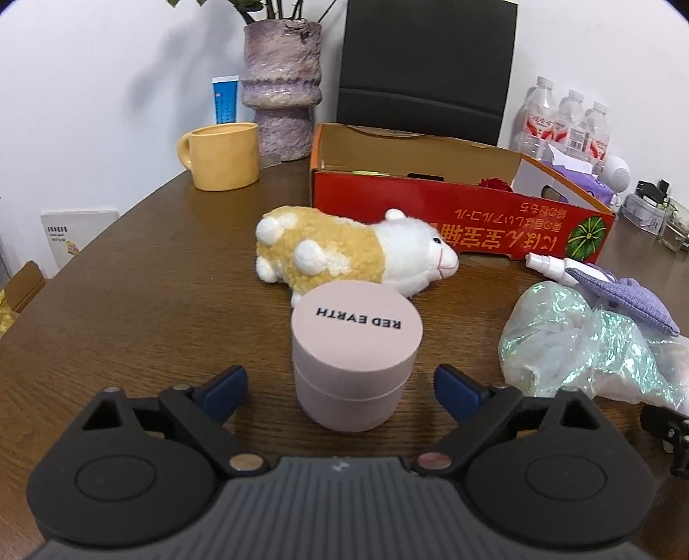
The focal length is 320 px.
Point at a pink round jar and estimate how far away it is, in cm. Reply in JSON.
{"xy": [355, 358], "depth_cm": 11.7}
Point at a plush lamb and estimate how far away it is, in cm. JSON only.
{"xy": [345, 254], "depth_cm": 16.8}
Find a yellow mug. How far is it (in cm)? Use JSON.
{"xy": [224, 155], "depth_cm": 35.1}
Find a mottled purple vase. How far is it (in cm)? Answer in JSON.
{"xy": [282, 86], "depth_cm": 40.4}
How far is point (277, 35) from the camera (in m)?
0.35
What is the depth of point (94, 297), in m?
0.20
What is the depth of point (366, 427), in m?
0.14
